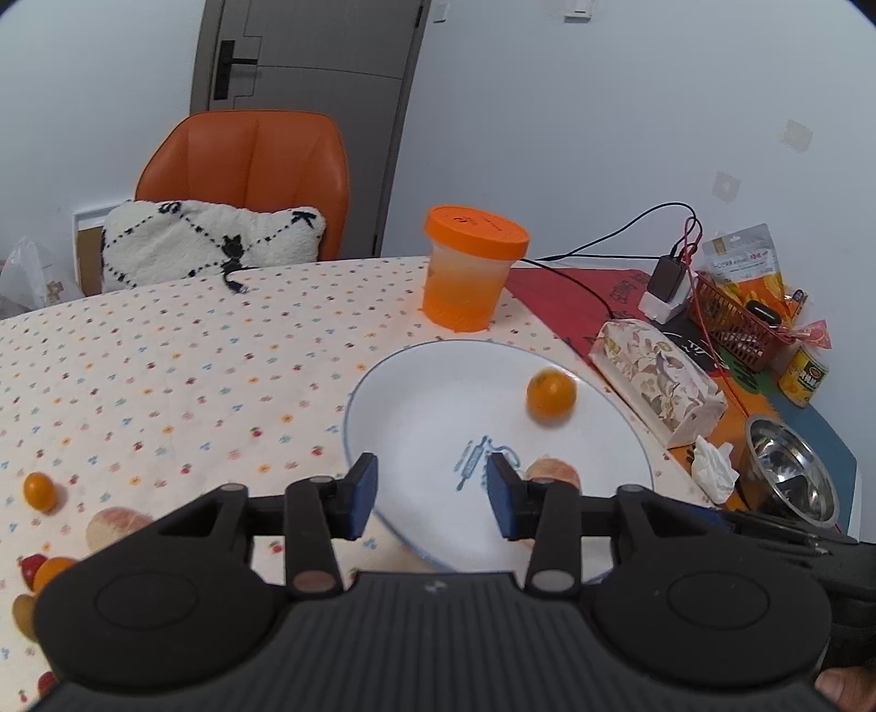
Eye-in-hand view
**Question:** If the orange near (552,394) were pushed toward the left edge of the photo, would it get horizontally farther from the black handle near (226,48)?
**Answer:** No.

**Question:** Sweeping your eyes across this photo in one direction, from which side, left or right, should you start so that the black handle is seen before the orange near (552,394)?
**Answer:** Left.

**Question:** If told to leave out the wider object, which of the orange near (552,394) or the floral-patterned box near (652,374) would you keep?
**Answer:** The orange.

